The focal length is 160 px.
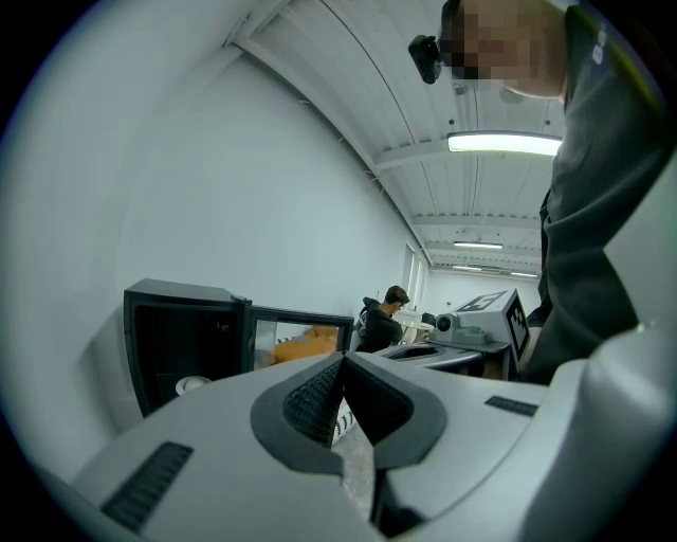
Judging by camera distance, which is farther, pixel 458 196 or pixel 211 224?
pixel 458 196

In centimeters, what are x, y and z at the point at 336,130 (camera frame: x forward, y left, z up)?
(151.3, 3.5, 166.4)

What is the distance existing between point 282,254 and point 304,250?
207 millimetres

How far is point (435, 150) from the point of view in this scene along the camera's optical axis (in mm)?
1350

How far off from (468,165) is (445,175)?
360mm

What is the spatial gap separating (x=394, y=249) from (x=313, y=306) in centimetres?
197.7

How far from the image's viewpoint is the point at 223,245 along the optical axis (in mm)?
840

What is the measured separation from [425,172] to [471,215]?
1513mm

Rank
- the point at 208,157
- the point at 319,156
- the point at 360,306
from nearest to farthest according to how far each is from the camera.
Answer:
the point at 208,157, the point at 319,156, the point at 360,306

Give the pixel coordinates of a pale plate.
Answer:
(193, 382)

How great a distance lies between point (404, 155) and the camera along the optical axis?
1.589m

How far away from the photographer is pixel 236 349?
446 mm

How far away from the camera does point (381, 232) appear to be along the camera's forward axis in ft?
7.885

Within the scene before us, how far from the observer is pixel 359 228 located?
1934mm

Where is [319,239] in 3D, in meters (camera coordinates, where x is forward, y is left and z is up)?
(1.458, 0.185, 0.302)

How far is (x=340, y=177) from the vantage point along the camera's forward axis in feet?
5.282

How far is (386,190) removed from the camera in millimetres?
2309

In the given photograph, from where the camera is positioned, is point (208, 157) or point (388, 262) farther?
point (388, 262)
